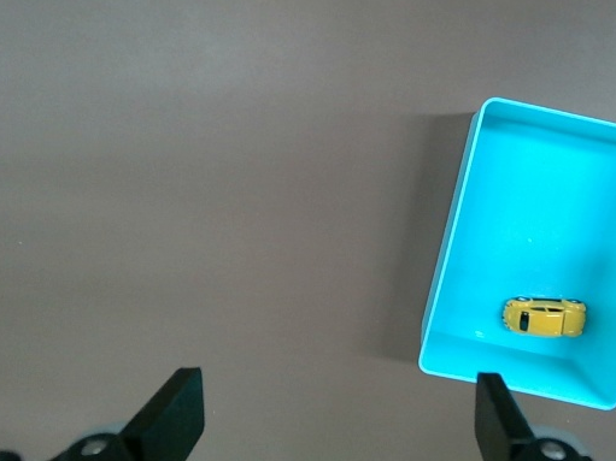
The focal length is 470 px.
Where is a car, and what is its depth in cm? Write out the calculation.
Location: (544, 318)
Opposite edges: (503, 316), (585, 320)
Size in pixels = sqrt((585 - 503)^2 + (320 - 316)^2) = 82 px
True size ≈ 10.4 cm
Distance = focal length * true size / size in pixels = 470 * 10.4 / 82 = 59.6 cm
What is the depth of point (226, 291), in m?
0.638
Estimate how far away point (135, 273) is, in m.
0.639
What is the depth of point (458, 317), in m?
0.631
